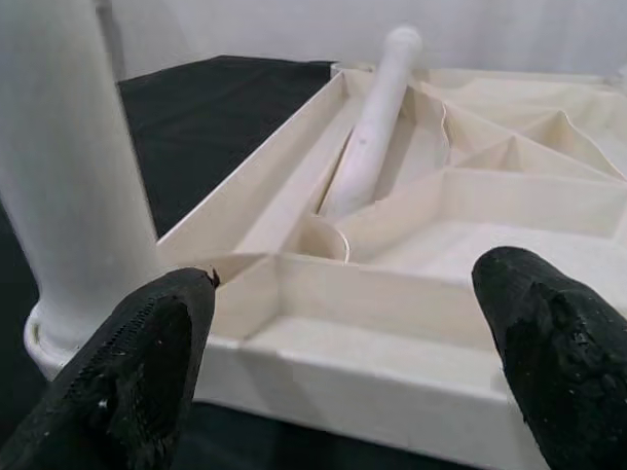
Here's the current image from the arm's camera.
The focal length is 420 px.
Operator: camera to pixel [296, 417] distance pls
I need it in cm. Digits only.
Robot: 14.0
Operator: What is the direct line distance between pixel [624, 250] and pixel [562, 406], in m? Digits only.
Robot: 0.189
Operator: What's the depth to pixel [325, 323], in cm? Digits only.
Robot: 16.8
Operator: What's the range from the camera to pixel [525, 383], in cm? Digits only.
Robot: 7.7
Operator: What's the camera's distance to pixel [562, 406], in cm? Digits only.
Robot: 6.7
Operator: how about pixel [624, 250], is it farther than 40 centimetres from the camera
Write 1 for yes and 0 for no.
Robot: 0
